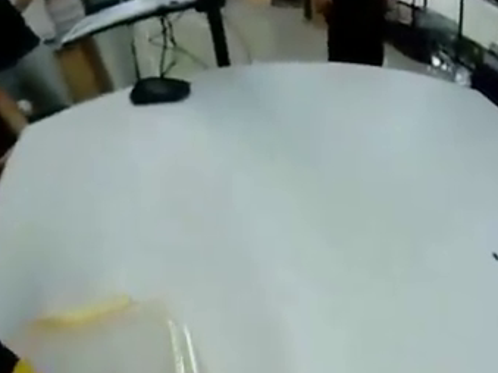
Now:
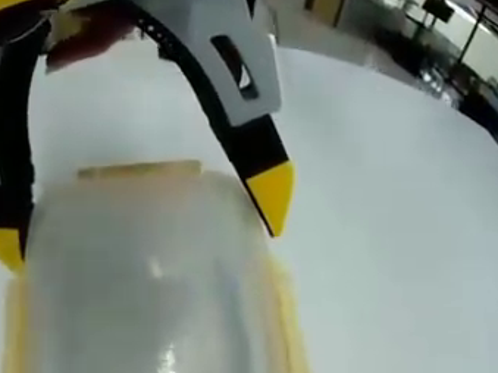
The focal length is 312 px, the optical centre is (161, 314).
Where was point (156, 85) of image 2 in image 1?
[126, 128]
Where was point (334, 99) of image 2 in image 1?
[286, 99]
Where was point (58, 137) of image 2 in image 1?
[51, 184]
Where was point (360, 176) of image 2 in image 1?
[300, 161]
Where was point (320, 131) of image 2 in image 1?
[264, 131]
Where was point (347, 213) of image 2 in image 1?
[279, 195]
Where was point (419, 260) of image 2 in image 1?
[365, 221]
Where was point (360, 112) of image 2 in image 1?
[313, 104]
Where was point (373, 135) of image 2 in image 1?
[324, 121]
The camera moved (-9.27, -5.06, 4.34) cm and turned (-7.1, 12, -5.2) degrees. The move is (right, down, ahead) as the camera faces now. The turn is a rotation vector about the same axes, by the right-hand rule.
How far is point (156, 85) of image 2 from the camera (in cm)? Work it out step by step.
Same point in image 1: (126, 128)
Lens distortion: too large to triangulate
Depth ≈ 28.8 cm
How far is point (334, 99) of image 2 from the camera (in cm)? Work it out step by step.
Same point in image 1: (286, 99)
Lens distortion: too large to triangulate
Depth ≈ 29.4 cm
